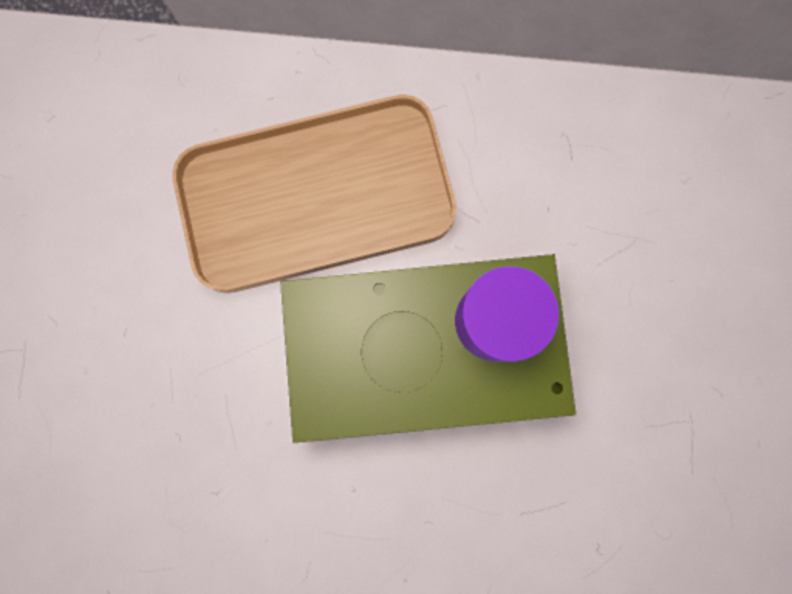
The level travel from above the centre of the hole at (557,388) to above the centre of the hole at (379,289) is 10.6 cm.
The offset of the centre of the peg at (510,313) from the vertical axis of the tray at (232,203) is 12.9 cm.
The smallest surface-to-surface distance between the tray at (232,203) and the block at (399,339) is 0.7 cm.
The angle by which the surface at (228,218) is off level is 0 degrees.
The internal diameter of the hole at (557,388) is 0.6 cm.
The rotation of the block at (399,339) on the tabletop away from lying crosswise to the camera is 6 degrees.
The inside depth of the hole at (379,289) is 0.3 cm.
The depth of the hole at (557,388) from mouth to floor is 1.2 cm.
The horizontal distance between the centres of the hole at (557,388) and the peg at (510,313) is 4.7 cm.
